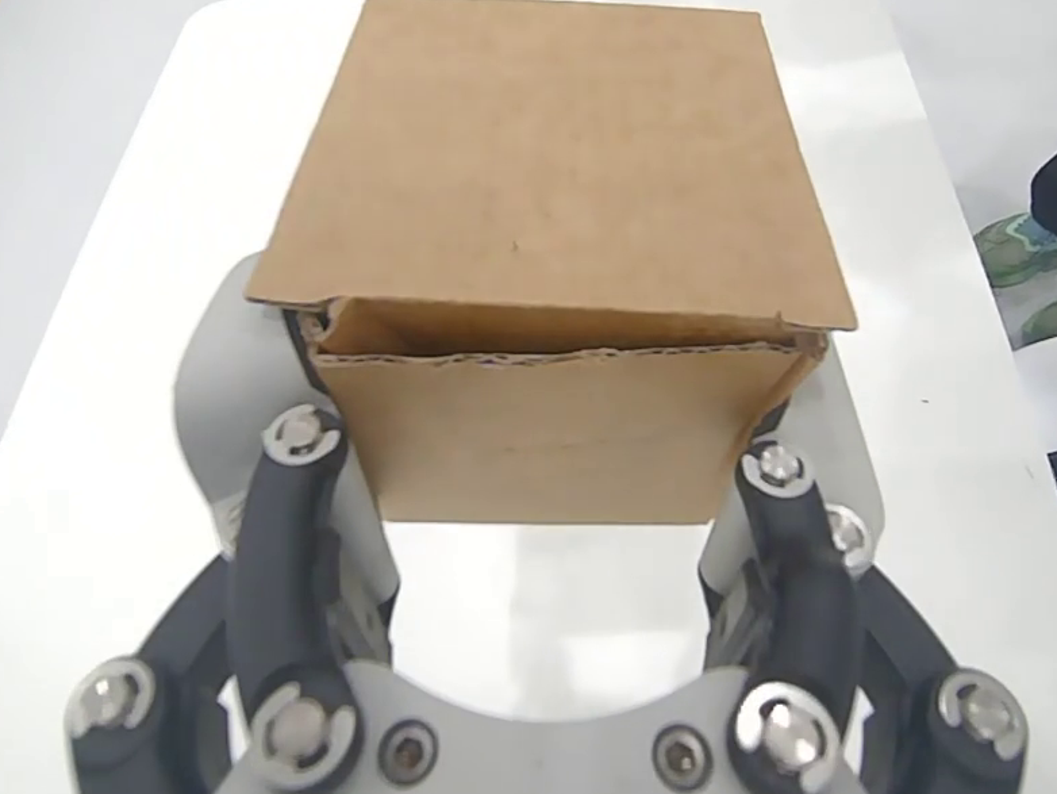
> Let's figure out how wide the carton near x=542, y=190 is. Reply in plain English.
A grasp on the carton near x=542, y=190 requires a jaw opening of about 82 mm.
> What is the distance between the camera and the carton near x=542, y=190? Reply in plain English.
Looking through the camera, the carton near x=542, y=190 is about 100 mm away.
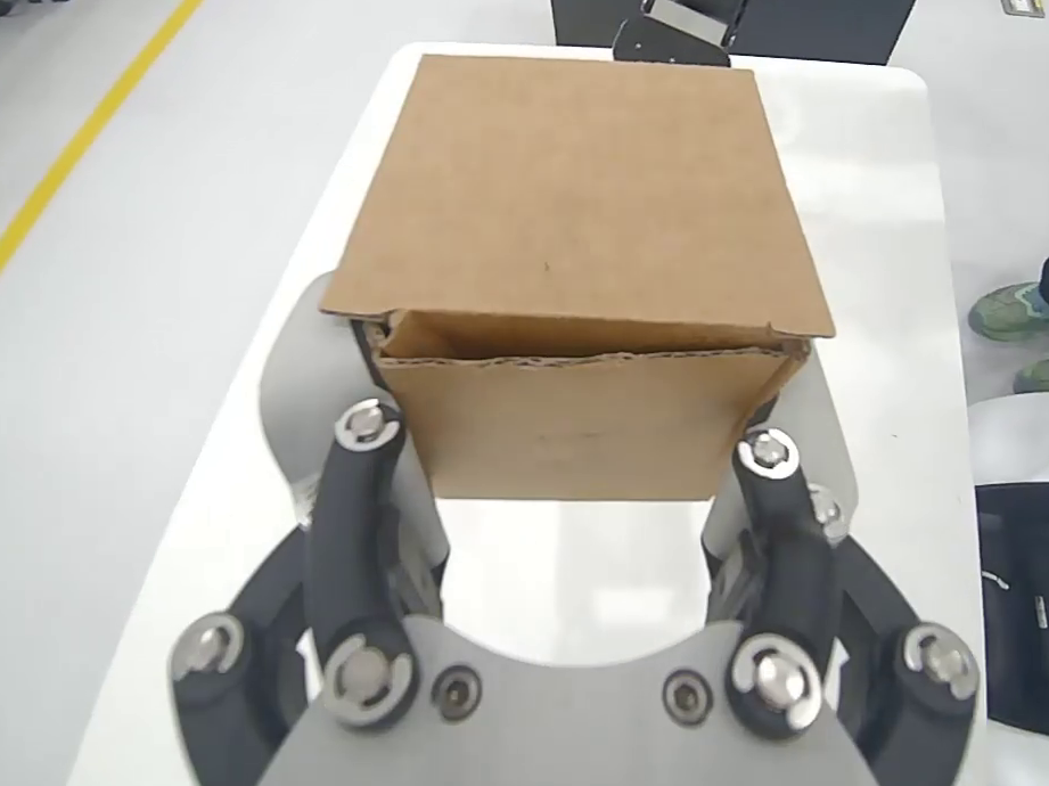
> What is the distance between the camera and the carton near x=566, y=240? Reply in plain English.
Looking through the camera, the carton near x=566, y=240 is about 96 mm away.
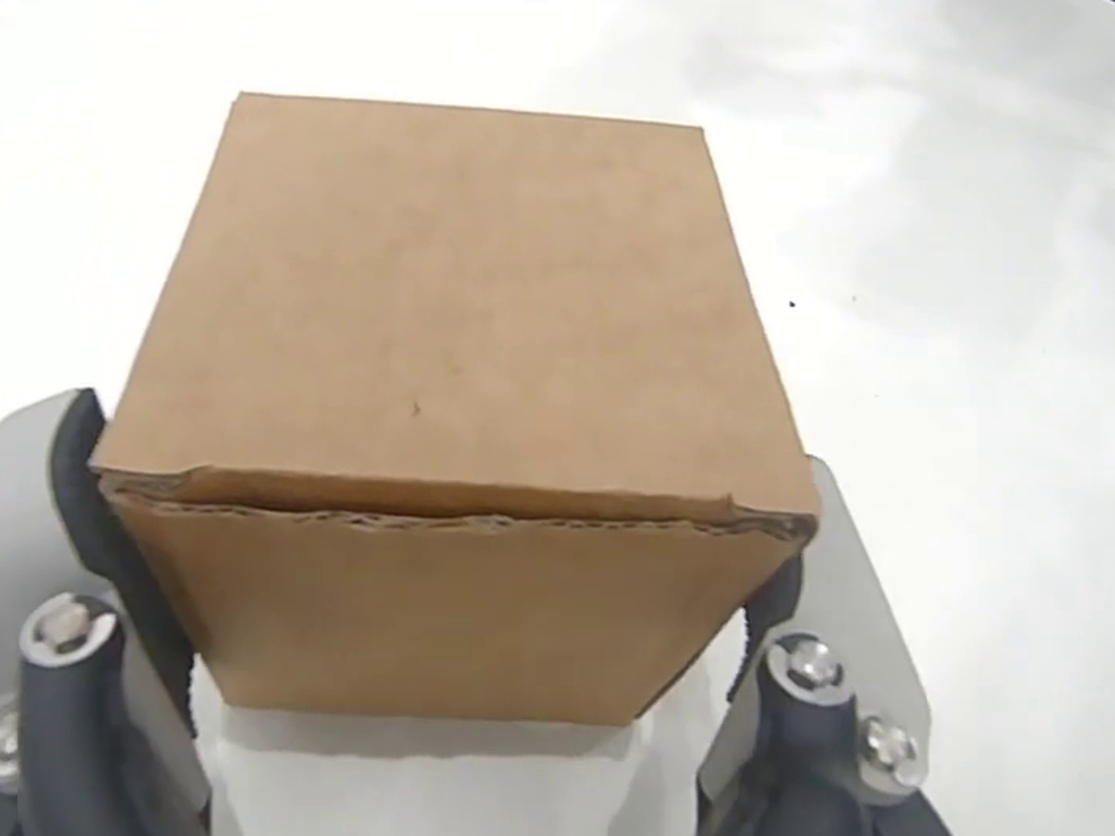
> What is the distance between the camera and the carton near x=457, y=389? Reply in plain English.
Looking through the camera, the carton near x=457, y=389 is about 95 mm away.
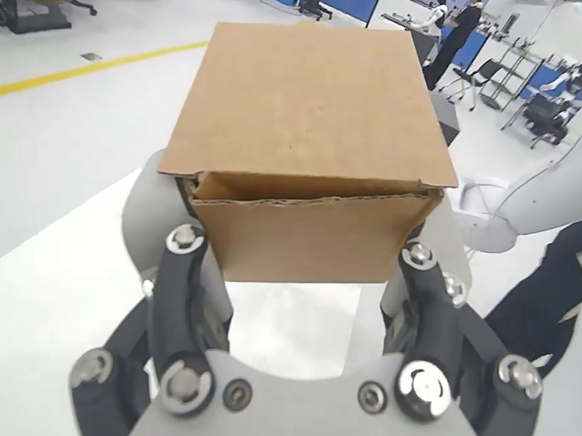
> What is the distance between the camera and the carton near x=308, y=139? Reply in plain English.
Looking through the camera, the carton near x=308, y=139 is about 96 mm away.
